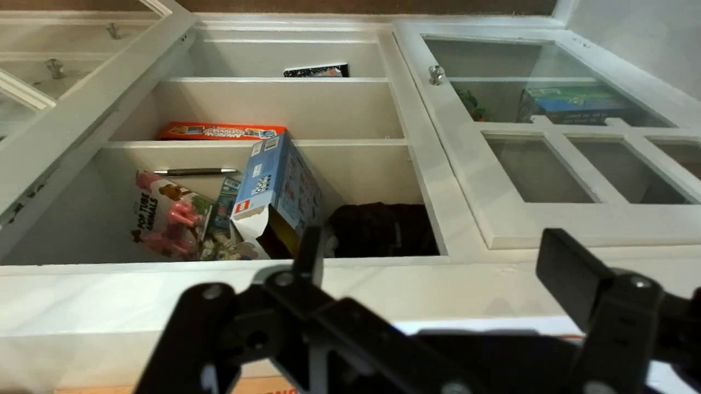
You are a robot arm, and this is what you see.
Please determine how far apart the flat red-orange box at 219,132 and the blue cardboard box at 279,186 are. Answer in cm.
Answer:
Approximately 42.8 centimeters.
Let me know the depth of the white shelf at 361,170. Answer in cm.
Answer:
Approximately 70.4 centimeters.
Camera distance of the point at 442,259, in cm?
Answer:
Approximately 41.8 centimeters.
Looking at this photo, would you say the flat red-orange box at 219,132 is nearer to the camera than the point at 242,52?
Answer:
Yes.
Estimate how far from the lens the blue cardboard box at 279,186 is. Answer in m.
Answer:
Approximately 0.543 meters.
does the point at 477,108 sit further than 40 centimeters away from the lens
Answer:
Yes.
